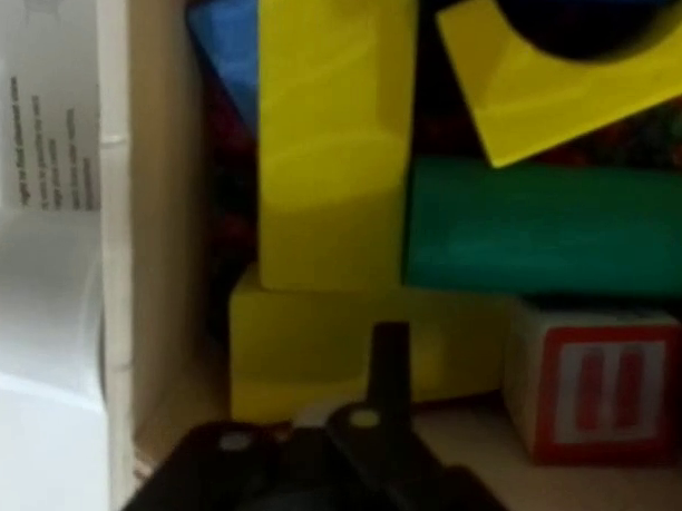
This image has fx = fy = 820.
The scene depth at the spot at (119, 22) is 12.8 centimetres.
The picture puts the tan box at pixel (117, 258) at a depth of 13.3 centimetres.
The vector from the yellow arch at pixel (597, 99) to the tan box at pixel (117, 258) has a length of 8.7 centimetres.
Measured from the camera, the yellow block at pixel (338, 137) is 15.0 centimetres away.
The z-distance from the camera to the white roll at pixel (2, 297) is 16.7 centimetres.
